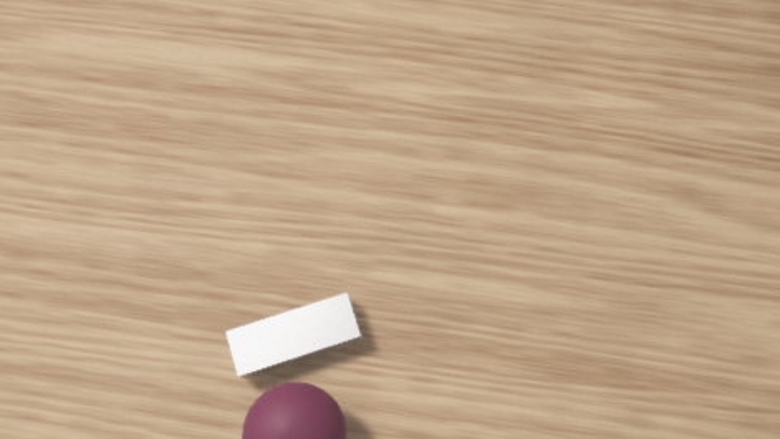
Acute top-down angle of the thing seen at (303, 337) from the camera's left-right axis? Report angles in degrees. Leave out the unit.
17

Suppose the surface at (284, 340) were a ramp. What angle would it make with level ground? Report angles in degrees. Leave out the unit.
0

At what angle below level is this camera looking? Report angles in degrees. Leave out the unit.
72

